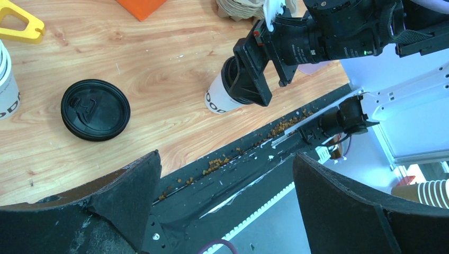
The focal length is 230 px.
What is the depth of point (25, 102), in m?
0.332
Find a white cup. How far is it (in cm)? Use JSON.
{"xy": [10, 94], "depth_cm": 27.6}
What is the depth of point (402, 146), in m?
0.799
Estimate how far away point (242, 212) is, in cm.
46.0
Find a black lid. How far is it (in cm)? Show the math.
Pixel: (96, 109)
Endpoints: (95, 79), (95, 141)
Size in the image = 141 - 79 = 62 px
Actual size: about 9.6 cm
Distance = focal length * actual size / size in the image = 230 * 9.6 / 62 = 35.6 cm
